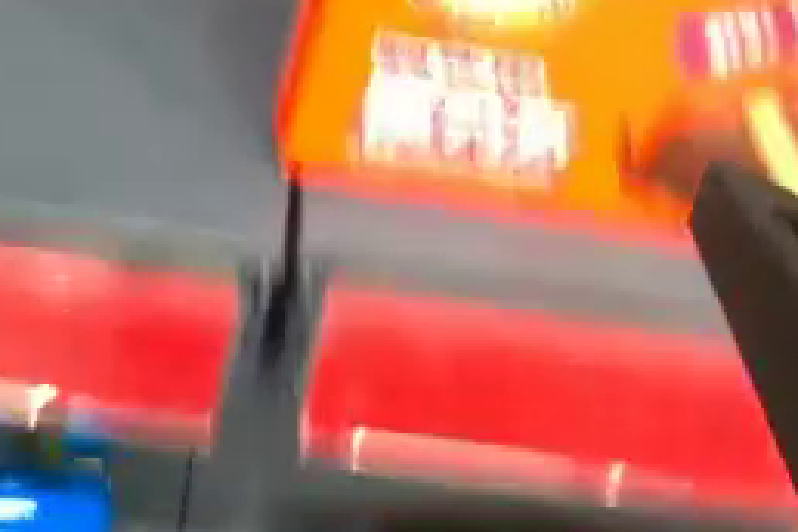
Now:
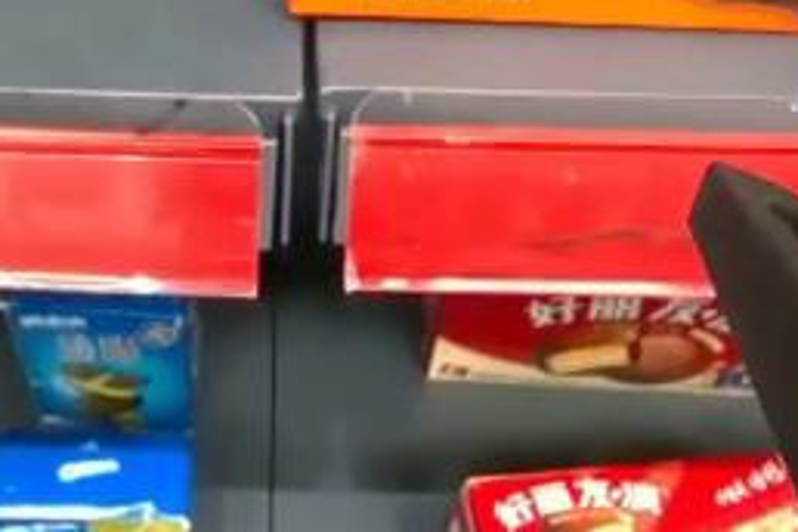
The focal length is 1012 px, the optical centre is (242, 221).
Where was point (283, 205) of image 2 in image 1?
[249, 353]
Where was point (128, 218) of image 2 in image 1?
[94, 339]
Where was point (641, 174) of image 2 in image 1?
[594, 364]
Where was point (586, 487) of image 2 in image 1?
out of view
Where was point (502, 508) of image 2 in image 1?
out of view
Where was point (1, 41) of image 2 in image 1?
out of view
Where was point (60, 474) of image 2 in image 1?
out of view
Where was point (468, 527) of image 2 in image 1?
out of view
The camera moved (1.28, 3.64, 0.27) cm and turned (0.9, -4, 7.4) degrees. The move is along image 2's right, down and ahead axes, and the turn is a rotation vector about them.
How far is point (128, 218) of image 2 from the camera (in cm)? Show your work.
Match in image 1: (94, 339)
Lens distortion: small
With the camera's turn undone = (94, 339) rotated by (-0.9, 4, -7.4) degrees = (182, 368)
Shift in y = 368 - 218 = 150 px
Pixels from centre = 368 - 221 = 147 px
Depth = (focal length * move down - pixels from centre * move ahead) / shift = (1012 * 3.64 - 147 * 0.27) / 150 = (3683.68 - 39.69) / 150 = 3643.99 / 150 = 24.3 cm
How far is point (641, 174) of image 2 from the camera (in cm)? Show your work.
Match in image 1: (594, 364)
Lens distortion: small
With the camera's turn undone = (594, 364) rotated by (-0.9, 4, -7.4) degrees = (693, 332)
Shift in y = 332 - 174 = 158 px
Pixels from centre = 332 - 221 = 111 px
Depth = (focal length * move down - pixels from centre * move ahead) / shift = (1012 * 3.64 - 111 * 0.27) / 158 = (3683.68 - 29.97) / 158 = 3653.71 / 158 = 23.1 cm
